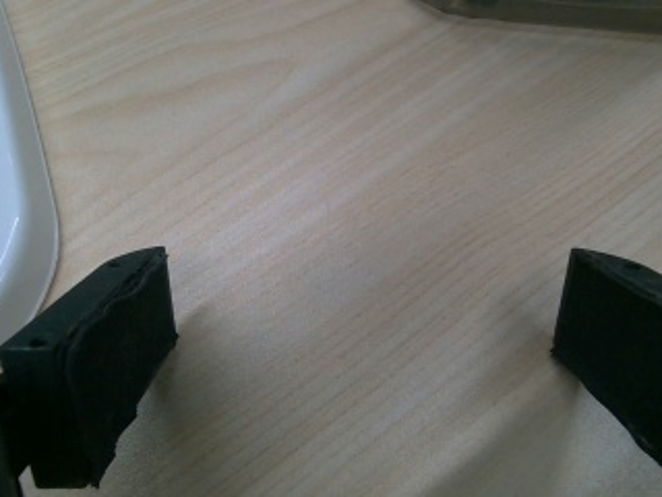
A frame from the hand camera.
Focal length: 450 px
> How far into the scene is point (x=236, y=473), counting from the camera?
about 93 mm
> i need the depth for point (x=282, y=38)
about 150 mm
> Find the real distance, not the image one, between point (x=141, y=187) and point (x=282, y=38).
about 70 mm
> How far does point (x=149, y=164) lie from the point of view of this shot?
about 127 mm
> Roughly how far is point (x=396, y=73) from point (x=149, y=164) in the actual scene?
about 81 mm
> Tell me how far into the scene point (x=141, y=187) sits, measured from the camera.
about 124 mm
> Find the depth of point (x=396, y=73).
about 143 mm
